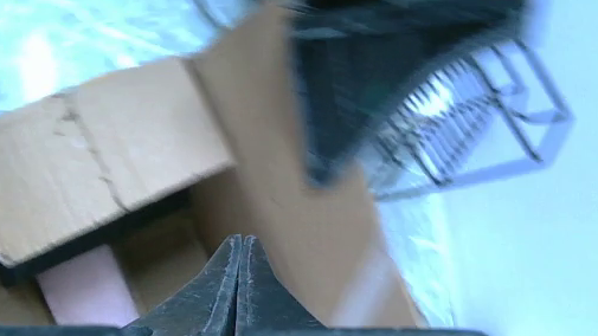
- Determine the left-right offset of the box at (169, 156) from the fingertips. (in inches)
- Left: 1.8 inches
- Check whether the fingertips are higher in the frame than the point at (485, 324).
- Yes
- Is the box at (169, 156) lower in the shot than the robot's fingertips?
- No
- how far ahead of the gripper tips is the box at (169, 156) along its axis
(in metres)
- Roughly 0.105 metres
